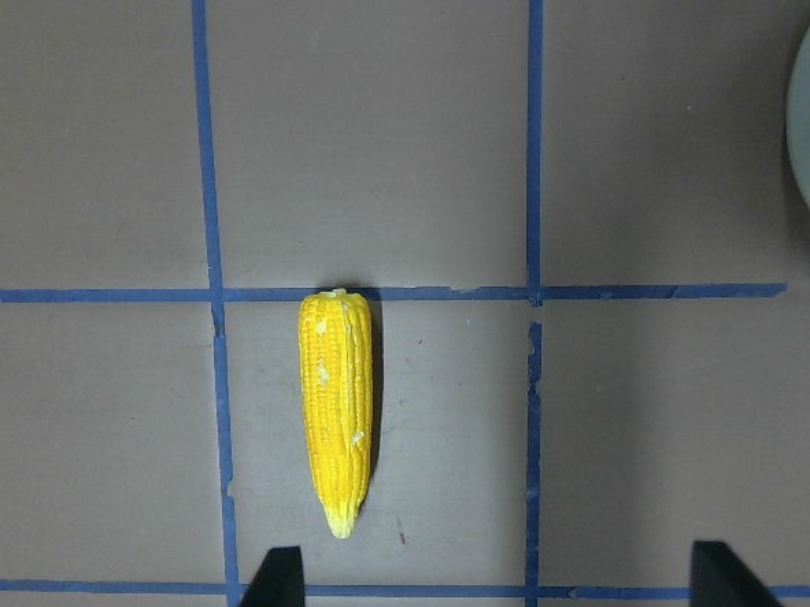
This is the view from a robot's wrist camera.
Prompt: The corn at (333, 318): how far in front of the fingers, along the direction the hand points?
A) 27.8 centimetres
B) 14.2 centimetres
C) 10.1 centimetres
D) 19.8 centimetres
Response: A

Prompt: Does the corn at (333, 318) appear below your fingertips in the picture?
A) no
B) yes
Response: A

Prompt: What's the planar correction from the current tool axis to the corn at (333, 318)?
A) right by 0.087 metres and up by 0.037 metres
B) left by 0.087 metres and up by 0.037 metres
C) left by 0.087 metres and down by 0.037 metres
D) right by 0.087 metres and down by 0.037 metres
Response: B

